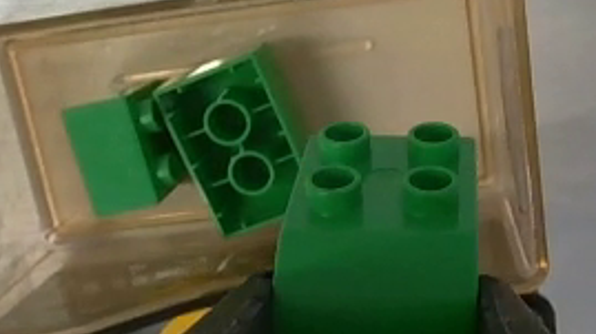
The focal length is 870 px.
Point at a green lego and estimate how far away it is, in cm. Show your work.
Position in the image: (377, 253)
Endpoints: (278, 251), (478, 256)
Size in the image = √((478 − 278)² + (256 − 251)²) = 200 px
Real size ≈ 3.1 cm
Depth = focal length × real size / size in the image = 870 × 3.1 / 200 = 13.5 cm
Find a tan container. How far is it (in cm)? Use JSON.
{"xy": [14, 268], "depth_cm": 26.3}
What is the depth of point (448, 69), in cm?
26.2
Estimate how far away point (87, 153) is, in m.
0.24
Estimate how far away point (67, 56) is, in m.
0.26
